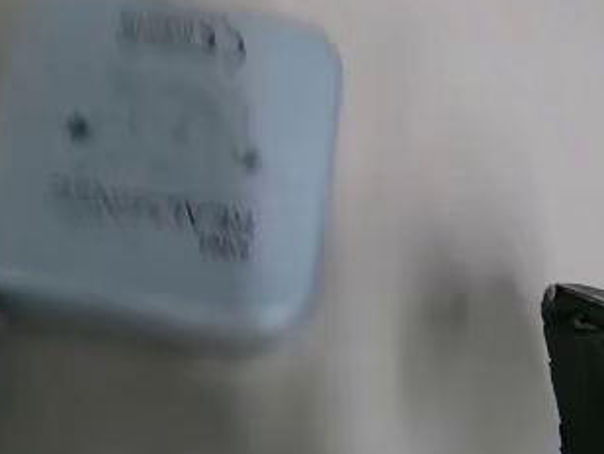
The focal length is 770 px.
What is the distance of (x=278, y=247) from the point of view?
0.309 ft

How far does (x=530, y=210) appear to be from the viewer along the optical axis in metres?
0.123

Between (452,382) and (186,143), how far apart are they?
0.051m

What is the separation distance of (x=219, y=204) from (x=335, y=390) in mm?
33

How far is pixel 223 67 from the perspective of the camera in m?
0.101

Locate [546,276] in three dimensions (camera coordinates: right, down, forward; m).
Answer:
(0.036, 0.007, 0.121)

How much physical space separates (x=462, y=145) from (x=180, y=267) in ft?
0.178

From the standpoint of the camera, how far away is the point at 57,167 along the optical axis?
0.091 metres

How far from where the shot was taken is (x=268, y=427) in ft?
0.344

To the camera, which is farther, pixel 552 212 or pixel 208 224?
pixel 552 212

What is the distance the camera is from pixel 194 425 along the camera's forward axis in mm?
102

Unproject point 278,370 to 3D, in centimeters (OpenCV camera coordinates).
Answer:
(-0.3, 2.0, 10.8)

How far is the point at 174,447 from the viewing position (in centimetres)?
10.1

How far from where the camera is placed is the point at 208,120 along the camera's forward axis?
98 millimetres

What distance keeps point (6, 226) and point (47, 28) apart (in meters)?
0.028

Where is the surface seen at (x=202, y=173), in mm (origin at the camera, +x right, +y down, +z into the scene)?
(-12, -7, 95)

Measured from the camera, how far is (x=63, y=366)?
101 mm

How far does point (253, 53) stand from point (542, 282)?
5.5 cm

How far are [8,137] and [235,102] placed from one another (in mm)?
29
